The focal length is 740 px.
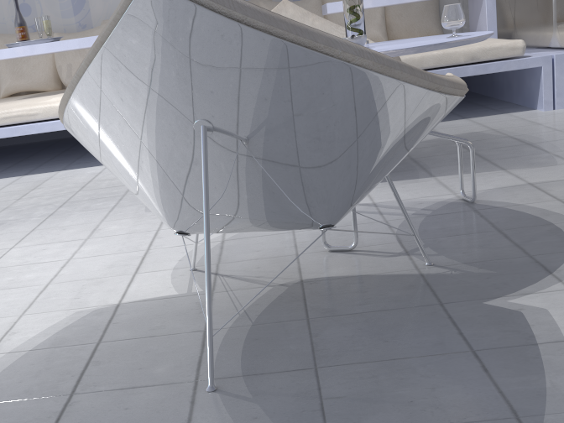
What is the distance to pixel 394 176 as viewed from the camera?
9.90 feet

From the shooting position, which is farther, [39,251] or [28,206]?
[28,206]

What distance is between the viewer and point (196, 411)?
1.28m

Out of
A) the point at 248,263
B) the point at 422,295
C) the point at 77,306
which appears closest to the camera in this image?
the point at 422,295

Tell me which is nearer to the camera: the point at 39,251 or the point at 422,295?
the point at 422,295

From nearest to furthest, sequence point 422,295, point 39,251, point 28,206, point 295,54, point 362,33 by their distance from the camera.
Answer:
point 295,54, point 422,295, point 362,33, point 39,251, point 28,206

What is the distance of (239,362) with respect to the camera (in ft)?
4.79

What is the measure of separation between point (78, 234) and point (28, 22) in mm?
4096

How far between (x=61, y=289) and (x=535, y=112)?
3.07m

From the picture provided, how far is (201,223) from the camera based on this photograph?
5.26 feet

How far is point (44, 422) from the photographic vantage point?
1302 mm

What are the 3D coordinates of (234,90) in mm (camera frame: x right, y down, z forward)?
(-84, -214, 1322)

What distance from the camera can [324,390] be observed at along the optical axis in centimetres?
131

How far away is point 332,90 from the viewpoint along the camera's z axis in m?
1.33

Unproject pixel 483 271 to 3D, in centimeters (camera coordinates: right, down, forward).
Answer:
(48, 14, 182)

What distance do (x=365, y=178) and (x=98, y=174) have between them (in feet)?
9.11

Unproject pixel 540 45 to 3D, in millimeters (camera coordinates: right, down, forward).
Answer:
(1482, -952, 4428)

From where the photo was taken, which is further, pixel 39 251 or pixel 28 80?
pixel 28 80

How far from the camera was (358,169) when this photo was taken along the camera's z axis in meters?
1.47

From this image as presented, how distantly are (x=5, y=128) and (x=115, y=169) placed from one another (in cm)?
287

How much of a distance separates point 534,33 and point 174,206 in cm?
344

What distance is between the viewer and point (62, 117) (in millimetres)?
1572

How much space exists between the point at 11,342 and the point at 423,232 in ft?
3.87
